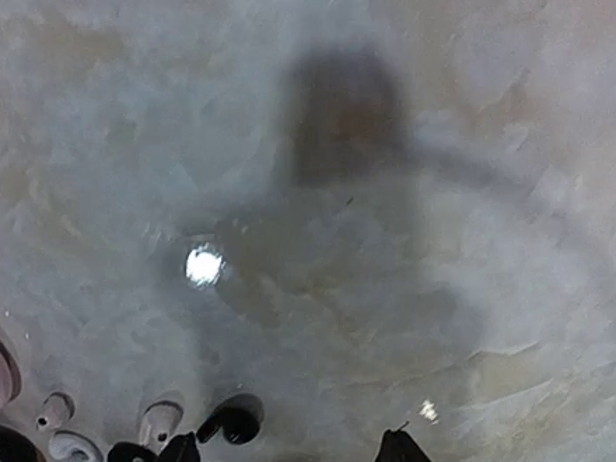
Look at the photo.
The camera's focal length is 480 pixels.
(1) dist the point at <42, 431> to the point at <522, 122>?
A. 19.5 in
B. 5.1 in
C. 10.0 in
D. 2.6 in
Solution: C
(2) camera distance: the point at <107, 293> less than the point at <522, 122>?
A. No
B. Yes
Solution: A
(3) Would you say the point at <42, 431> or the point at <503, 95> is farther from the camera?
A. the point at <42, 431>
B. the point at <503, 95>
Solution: A
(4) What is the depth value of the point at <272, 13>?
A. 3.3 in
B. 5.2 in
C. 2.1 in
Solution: B
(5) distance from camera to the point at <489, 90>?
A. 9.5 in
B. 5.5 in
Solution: B
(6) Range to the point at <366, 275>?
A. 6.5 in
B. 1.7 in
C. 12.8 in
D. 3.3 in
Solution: A
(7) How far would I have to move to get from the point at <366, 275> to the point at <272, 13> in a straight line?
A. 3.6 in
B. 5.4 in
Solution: A
